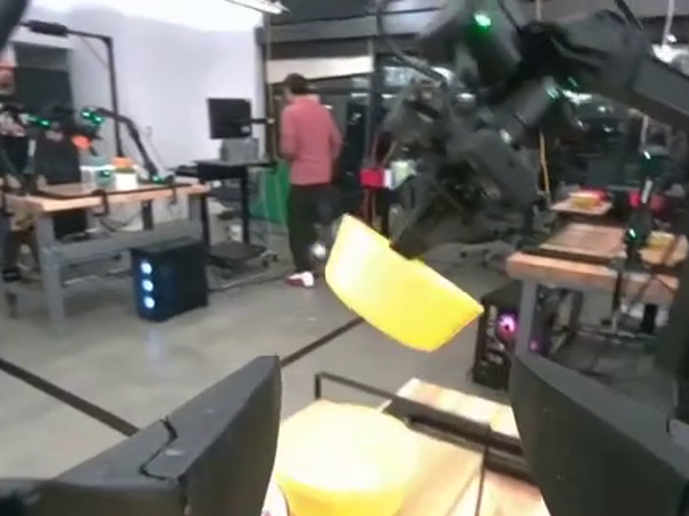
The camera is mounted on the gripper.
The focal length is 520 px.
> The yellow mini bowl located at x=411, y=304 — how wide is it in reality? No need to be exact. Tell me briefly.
It's about 5 cm across.
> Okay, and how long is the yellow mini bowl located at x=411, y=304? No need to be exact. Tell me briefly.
Around 11 cm, longest side.
